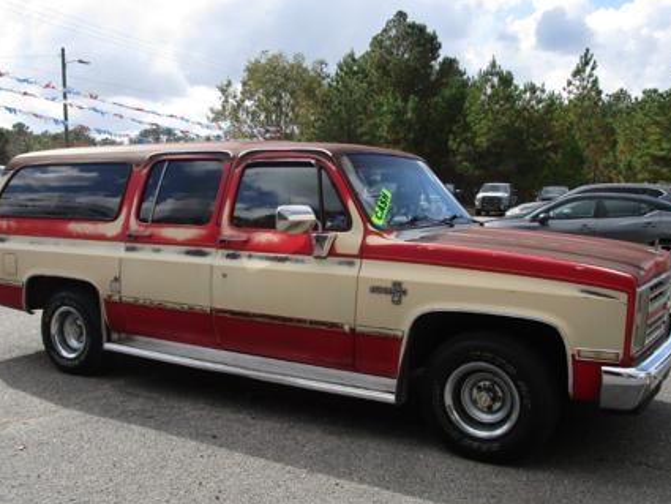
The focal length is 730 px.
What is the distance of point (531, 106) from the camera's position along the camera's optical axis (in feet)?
179

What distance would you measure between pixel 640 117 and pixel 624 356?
200 feet

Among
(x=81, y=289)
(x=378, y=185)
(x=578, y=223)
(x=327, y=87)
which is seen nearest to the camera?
(x=378, y=185)

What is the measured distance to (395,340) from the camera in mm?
4550

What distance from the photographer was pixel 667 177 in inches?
2034

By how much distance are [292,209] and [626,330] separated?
2.03 metres

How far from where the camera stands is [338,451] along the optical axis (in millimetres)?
4585

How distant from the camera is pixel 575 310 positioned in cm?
409

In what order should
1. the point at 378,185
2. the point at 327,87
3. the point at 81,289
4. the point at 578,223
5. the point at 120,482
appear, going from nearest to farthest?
the point at 120,482
the point at 378,185
the point at 81,289
the point at 578,223
the point at 327,87

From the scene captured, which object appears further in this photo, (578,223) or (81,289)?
(578,223)

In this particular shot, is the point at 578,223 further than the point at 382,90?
No

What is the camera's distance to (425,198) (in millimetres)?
5498

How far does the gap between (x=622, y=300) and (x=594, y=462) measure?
114 cm

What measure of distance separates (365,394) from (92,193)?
2.94 metres

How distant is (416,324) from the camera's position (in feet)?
14.9

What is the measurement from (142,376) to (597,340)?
148 inches

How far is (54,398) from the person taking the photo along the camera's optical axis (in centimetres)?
549

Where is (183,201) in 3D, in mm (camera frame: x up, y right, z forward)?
(383, -1149, 5475)

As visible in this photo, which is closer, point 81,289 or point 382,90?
point 81,289

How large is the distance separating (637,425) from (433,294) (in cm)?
198

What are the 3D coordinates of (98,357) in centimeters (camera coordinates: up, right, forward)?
(-89, -198, 599)

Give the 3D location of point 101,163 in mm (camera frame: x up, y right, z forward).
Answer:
(735, -1942, 5972)

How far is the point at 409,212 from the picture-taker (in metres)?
5.19
